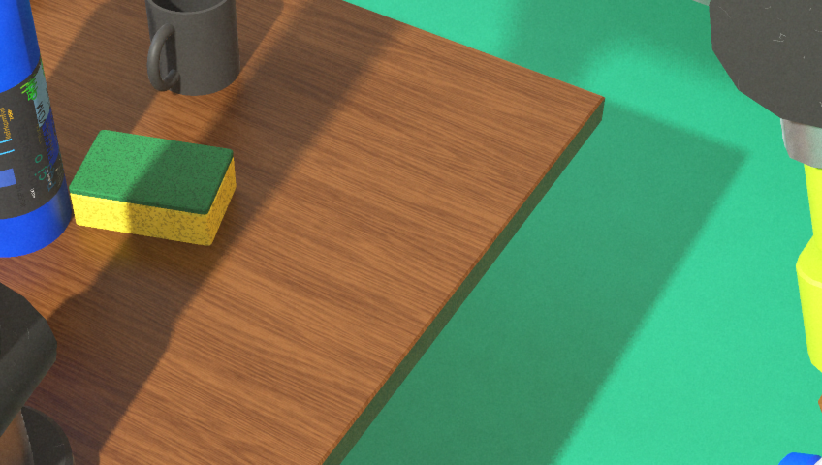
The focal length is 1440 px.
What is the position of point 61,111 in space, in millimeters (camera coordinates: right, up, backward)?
(-294, 102, -1212)

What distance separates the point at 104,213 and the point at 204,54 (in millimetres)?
180

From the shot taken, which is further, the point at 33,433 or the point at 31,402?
the point at 31,402

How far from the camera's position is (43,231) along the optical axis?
1089mm

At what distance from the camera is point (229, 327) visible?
1045mm

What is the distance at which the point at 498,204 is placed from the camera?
3.749ft

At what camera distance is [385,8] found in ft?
7.699

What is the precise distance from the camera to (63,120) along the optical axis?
3.950 feet

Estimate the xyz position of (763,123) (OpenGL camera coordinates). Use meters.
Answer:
(0.529, 0.164, -2.161)

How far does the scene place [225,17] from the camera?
1.193 m

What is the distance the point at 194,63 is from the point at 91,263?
8.34 inches

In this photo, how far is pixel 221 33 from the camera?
119.8cm

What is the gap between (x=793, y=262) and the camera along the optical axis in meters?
1.957

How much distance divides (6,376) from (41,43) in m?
0.524

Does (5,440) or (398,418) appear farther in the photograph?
(398,418)

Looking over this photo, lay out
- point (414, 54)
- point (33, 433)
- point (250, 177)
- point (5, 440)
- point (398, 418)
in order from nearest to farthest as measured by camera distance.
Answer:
point (5, 440) → point (33, 433) → point (250, 177) → point (414, 54) → point (398, 418)

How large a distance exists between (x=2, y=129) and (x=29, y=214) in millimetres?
86
